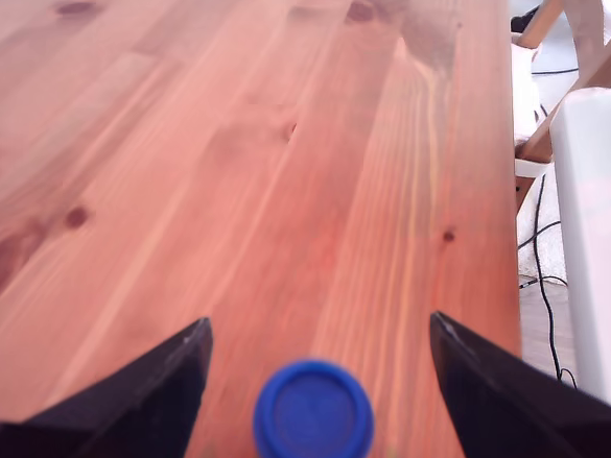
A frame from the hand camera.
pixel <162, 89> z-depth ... 313 millimetres.
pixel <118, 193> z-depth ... 251 millimetres.
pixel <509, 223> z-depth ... 251 millimetres.
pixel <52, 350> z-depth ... 194 millimetres.
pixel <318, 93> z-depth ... 318 millimetres.
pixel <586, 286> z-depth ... 221 millimetres.
